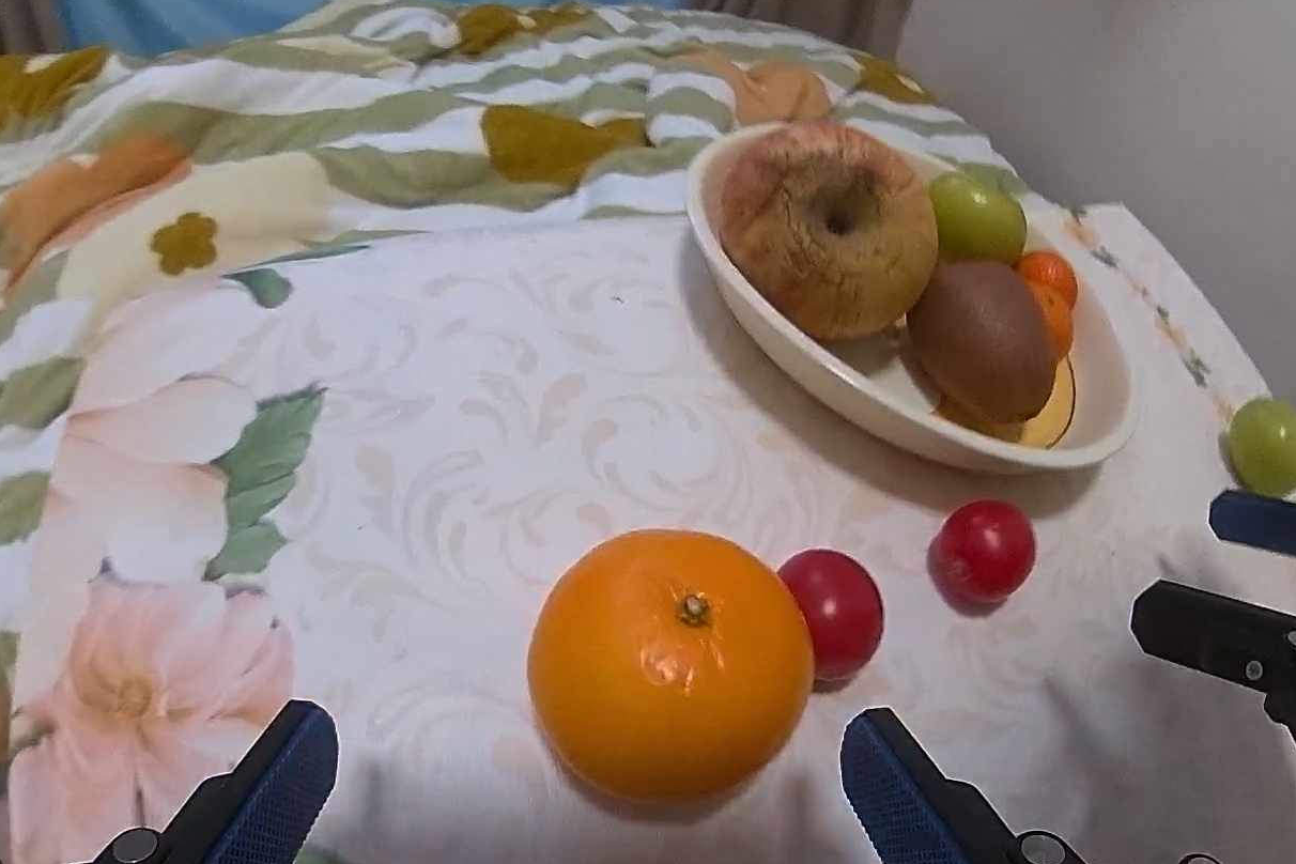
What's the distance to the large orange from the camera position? 11.4 centimeters
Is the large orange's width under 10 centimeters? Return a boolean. true
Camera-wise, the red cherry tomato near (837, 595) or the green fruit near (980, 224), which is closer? the red cherry tomato
